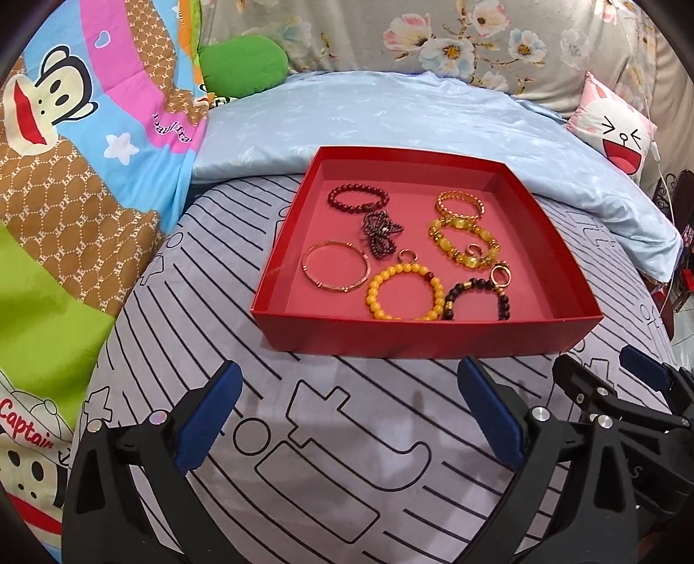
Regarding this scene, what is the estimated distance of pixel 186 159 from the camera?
0.315 metres

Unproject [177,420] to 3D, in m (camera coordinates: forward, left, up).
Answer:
(0.066, 0.055, -0.045)

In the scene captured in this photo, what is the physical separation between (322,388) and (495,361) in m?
0.123

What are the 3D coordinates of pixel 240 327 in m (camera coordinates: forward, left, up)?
(0.192, 0.082, -0.035)

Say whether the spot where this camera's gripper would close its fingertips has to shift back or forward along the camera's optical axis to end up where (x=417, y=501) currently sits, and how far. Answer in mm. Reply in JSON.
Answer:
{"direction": "back", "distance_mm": 19}

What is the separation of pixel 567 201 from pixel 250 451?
49.9 centimetres

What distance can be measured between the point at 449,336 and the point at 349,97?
2.043ft

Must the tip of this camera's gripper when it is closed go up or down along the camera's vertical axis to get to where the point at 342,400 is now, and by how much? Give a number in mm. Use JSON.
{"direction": "down", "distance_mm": 40}

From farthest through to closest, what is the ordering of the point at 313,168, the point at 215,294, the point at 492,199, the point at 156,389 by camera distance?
the point at 492,199
the point at 313,168
the point at 215,294
the point at 156,389

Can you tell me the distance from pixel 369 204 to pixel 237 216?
0.502 feet

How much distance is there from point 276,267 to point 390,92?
2.247 feet

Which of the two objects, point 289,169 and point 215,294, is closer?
point 215,294

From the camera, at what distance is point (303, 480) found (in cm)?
12.3

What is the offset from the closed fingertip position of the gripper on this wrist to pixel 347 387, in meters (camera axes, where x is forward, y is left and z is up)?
(0.032, 0.000, -0.033)

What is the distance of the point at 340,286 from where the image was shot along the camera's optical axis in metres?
0.215

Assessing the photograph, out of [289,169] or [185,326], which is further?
[289,169]

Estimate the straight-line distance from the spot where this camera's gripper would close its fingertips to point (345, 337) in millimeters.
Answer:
22

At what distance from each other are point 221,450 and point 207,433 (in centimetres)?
8.3

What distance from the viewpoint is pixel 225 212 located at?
11.55 inches

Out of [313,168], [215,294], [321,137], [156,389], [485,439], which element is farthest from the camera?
[321,137]

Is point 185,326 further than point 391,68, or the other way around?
point 391,68

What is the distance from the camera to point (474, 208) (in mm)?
284

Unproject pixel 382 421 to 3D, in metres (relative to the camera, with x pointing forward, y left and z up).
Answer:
(0.147, -0.021, -0.085)

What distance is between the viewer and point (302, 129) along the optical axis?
0.371 meters

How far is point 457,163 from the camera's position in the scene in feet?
0.947

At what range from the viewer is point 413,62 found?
0.738 m

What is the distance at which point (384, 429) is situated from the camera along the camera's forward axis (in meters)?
0.143
